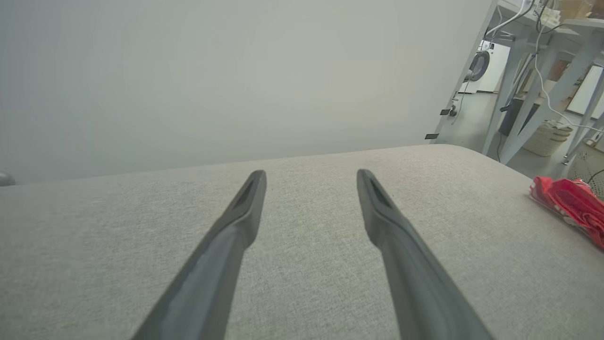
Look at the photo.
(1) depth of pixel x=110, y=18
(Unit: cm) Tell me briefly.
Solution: Relative to the camera, pixel x=110, y=18 sits at a depth of 37.2 centimetres.
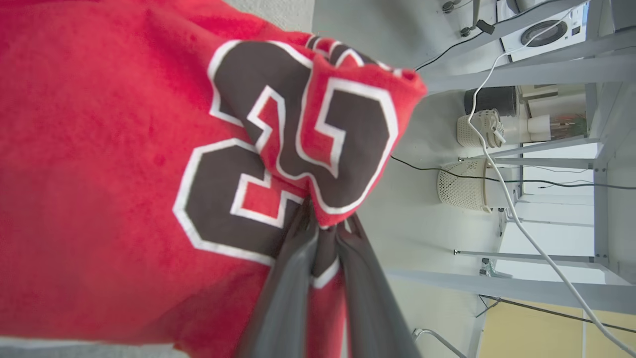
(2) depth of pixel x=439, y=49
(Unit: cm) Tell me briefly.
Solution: Relative to the camera, pixel x=439, y=49 sits at a depth of 166.9 centimetres.
